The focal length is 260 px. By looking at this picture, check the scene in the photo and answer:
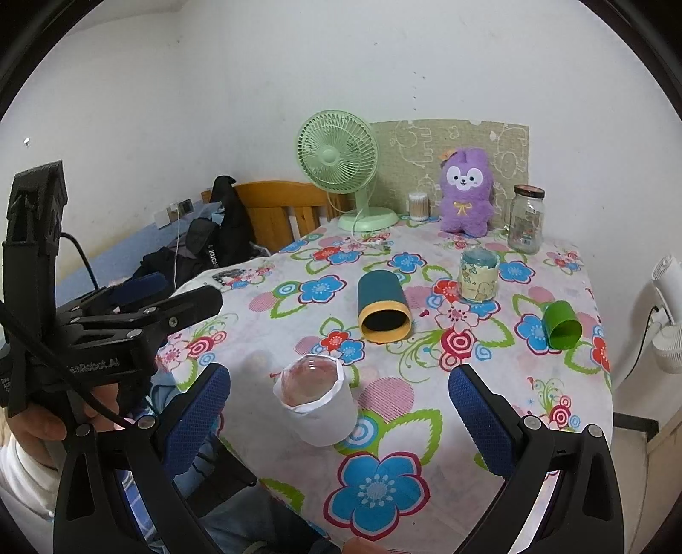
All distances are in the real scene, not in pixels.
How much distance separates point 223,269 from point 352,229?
48.4 centimetres

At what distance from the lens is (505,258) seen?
464 millimetres

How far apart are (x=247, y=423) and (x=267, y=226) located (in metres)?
1.007

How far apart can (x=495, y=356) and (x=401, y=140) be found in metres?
0.622

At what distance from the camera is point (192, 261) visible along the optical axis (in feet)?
3.466

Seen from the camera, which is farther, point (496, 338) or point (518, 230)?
point (518, 230)

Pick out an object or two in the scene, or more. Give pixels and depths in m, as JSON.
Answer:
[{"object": "worktop", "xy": [426, 426], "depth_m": 0.226}]

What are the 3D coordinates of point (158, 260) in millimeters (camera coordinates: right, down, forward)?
(-894, -149, 1071)

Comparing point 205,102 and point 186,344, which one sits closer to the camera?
point 186,344

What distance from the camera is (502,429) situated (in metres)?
0.063

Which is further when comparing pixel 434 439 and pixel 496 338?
pixel 496 338

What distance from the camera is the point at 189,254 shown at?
112.2 cm

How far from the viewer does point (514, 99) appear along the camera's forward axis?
0.394 meters

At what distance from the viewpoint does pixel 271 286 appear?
0.514 metres

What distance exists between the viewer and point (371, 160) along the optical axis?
0.550 metres

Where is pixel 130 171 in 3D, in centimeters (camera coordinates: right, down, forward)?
(-110.4, -62.9, 95.1)

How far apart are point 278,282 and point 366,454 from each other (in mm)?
382

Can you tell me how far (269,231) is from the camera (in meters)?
1.146
